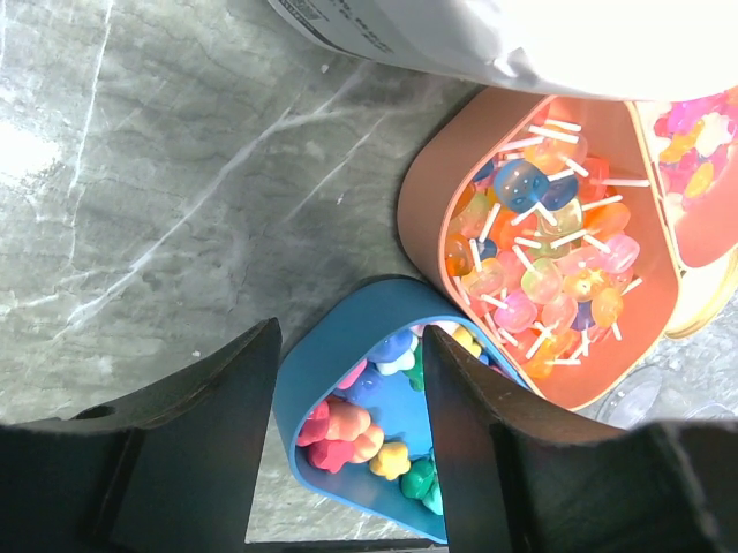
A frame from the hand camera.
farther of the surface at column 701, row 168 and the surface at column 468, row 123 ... the surface at column 701, row 168
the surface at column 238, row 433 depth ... 10.5 cm
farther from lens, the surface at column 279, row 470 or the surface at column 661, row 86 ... the surface at column 279, row 470
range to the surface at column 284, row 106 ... 16.2 cm
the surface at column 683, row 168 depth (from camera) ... 24.6 cm
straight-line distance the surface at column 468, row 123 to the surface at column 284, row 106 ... 6.9 cm
